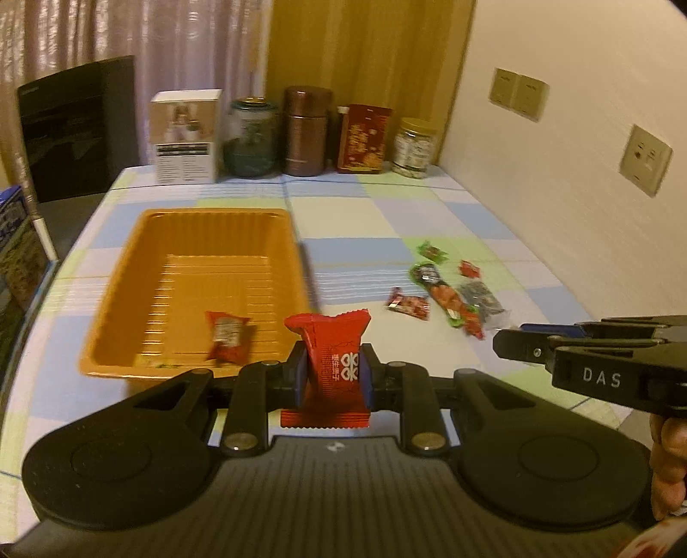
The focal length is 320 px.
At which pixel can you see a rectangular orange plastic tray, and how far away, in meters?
[142,240], 0.354 meters

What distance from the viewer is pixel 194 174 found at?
1.934 feet

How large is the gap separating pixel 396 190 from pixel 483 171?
0.239 meters

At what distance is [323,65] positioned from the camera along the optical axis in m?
0.627

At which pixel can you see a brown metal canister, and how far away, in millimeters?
[307,131], 632 millimeters

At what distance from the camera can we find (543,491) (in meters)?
0.038

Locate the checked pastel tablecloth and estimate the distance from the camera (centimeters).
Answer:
(352, 223), 56.1 centimeters

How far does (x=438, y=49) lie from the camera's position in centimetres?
64.7

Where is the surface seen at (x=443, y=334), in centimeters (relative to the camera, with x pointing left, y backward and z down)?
(-13.6, -38.1, 7.9)

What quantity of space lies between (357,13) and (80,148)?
781 mm

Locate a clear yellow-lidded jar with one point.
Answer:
[414, 148]

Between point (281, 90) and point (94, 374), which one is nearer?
point (94, 374)

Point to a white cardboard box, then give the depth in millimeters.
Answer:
(187,135), 534 millimeters

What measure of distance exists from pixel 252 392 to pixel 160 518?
0.048m

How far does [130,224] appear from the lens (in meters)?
0.469

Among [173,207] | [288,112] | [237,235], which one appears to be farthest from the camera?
[288,112]

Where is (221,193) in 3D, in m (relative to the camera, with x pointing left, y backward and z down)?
(0.222, -0.589, -0.153)

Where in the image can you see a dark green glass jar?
(251, 137)

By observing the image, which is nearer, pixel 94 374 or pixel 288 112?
pixel 94 374

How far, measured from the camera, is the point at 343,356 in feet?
0.480

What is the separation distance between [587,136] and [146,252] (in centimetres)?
73.0

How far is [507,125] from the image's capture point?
0.596 m

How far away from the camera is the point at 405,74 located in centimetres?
68.3
